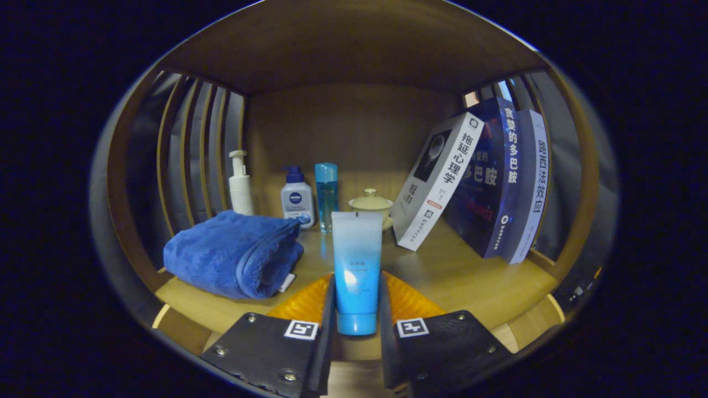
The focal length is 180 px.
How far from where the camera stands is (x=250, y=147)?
1.174 ft

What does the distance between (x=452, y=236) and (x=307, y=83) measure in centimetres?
48.0

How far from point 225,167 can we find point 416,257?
389mm

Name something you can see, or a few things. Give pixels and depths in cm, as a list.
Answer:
- wooden countertop (470,282): 16.7 cm
- white pump bottle (240,188): 28.4 cm
- slim blue bottle (327,193): 30.7 cm
- blue-and-white squeeze tube (356,265): 12.5 cm
- lidded cream cup (370,203): 29.8 cm
- folded blue towel (235,255): 13.5 cm

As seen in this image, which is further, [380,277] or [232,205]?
[232,205]

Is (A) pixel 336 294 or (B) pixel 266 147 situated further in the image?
(B) pixel 266 147

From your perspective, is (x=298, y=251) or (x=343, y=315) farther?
(x=298, y=251)

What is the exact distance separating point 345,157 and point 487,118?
0.957 ft

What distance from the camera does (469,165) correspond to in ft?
0.838

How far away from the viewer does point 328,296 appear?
10.4cm

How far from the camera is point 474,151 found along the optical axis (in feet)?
0.756

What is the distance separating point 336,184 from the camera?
0.312 metres

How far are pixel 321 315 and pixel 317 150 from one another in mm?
363

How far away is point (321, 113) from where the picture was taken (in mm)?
345

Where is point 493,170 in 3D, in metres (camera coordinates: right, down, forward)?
(0.183, -0.056, 0.189)

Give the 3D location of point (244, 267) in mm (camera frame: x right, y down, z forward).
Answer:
(-101, 63, 129)

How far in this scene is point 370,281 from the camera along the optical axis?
0.403ft

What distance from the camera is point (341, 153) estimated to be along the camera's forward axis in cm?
37.5
